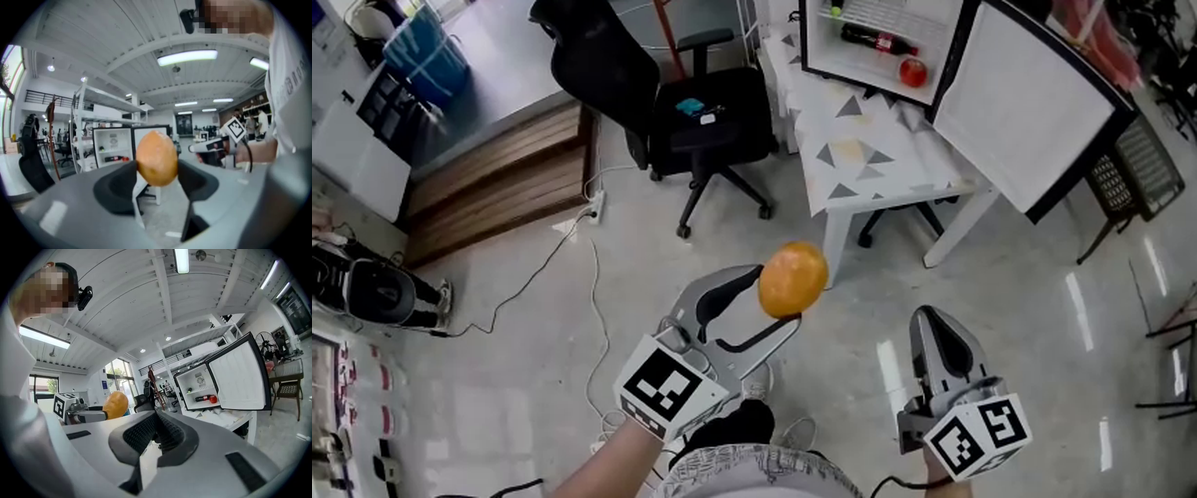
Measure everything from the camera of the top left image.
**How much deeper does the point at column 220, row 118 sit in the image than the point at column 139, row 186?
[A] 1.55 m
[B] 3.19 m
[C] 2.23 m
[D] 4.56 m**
D

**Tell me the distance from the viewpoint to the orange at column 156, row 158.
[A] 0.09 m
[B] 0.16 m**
A

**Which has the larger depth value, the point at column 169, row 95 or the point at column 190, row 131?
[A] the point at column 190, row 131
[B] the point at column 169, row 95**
A

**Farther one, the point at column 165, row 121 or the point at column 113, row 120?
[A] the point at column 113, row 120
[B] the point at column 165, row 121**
B

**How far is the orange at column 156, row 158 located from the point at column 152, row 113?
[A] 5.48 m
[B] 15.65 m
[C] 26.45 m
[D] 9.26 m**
A

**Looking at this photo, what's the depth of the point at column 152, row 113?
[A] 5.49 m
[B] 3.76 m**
A

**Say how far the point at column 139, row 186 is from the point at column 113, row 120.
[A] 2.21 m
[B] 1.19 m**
B

